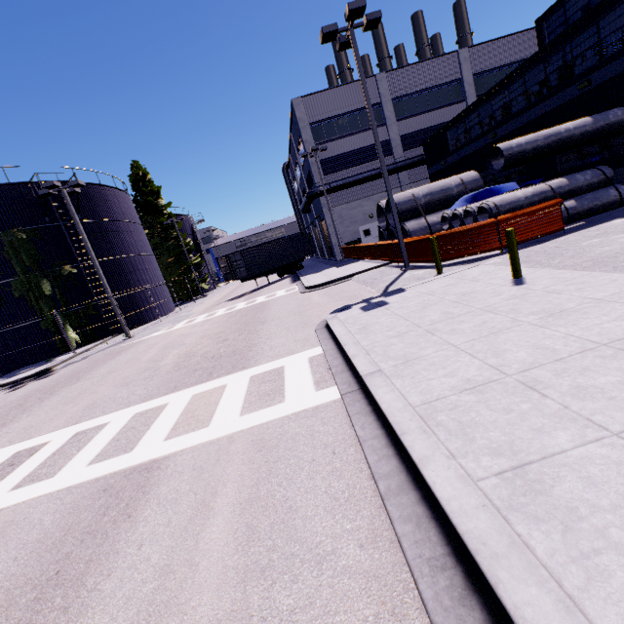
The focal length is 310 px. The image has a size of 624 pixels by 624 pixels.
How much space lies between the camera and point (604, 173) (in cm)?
1316

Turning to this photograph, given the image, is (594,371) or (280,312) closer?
(594,371)

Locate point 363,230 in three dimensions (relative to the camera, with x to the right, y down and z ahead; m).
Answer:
(5.13, -8.16, 31.28)

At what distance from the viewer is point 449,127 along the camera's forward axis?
75.6ft

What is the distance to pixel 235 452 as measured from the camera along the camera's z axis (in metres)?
4.48

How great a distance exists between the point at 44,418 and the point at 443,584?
36.7ft

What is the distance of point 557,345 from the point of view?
416 cm

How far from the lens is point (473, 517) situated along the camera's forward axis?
7.43 feet

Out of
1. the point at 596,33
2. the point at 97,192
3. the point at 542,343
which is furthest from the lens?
the point at 97,192

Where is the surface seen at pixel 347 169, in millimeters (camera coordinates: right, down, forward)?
(3417, -13713, 29953)

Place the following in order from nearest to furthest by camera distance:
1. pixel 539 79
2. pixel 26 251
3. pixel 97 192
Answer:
pixel 539 79
pixel 26 251
pixel 97 192

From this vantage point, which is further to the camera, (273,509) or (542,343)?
(542,343)

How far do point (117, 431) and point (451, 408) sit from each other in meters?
6.56

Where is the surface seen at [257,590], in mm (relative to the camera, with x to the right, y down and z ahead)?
(-437, 2246, 2518)

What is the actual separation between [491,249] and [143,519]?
12.8m

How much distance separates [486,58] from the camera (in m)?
29.2

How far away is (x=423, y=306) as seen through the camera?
759 centimetres

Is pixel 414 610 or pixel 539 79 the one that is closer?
pixel 414 610

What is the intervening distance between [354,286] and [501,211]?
6.88 metres

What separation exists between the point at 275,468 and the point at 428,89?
118 feet

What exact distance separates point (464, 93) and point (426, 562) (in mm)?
37876

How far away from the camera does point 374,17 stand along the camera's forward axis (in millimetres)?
12039

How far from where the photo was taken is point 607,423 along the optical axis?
272cm
